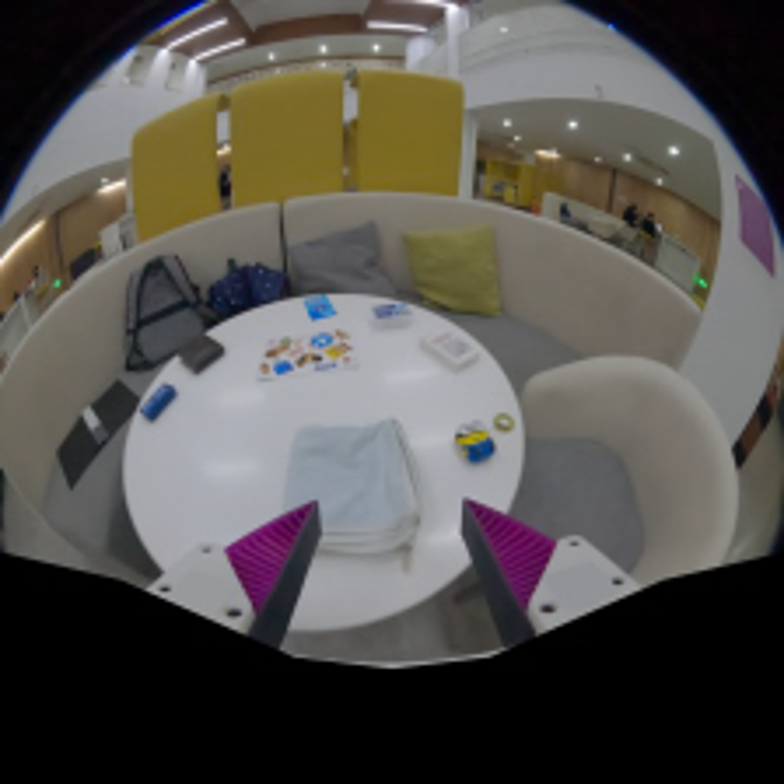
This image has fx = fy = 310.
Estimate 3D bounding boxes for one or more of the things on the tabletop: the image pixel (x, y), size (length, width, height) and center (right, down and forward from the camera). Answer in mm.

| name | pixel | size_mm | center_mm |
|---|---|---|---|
| light blue folded cloth | [362, 481] | [206, 183, 28] | [-59, 128, 420] |

